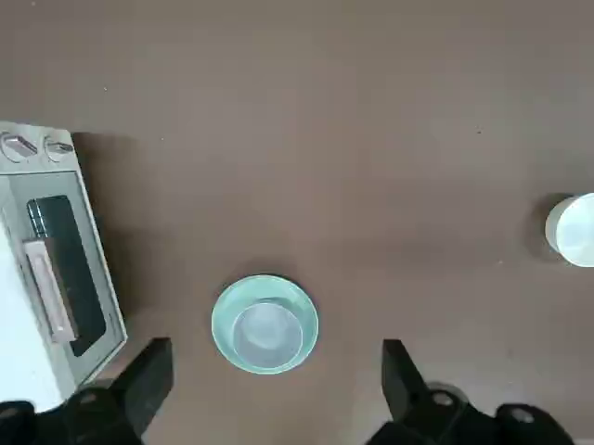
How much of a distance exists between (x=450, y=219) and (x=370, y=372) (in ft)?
1.017

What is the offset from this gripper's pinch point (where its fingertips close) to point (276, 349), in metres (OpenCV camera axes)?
(-0.032, 0.167, 0.481)

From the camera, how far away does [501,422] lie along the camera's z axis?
0.299 ft

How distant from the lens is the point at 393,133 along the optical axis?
579 mm

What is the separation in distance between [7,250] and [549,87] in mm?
782

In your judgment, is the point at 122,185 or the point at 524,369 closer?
the point at 122,185

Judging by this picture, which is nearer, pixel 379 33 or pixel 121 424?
pixel 121 424

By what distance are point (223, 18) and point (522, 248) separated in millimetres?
617

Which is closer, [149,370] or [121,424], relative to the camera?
[121,424]

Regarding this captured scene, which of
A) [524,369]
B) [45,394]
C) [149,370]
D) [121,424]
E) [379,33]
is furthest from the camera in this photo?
[524,369]

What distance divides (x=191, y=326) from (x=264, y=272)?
0.552 feet

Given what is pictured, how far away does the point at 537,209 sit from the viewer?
59.7cm

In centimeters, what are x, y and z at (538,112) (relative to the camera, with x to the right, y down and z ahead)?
(38.3, -18.3, 56.8)

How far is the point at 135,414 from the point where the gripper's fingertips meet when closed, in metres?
0.062

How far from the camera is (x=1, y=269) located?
409 mm

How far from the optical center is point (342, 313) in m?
0.637

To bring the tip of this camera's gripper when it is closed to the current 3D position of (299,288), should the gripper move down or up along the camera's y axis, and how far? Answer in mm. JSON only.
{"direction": "down", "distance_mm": 54}

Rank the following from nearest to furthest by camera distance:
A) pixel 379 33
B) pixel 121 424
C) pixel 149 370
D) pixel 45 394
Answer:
pixel 121 424, pixel 149 370, pixel 45 394, pixel 379 33

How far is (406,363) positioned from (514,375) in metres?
0.684

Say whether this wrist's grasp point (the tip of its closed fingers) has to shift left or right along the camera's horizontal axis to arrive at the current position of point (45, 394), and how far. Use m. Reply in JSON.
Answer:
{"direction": "left", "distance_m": 0.303}

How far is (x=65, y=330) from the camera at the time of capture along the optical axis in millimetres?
450

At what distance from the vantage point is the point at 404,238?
61.0cm

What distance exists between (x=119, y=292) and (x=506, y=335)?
0.695 m

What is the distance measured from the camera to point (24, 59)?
56.7 cm

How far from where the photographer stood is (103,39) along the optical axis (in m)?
0.559

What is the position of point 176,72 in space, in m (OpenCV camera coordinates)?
(-0.193, -0.246, 0.567)

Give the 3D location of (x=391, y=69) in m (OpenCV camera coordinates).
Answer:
(0.145, -0.247, 0.561)
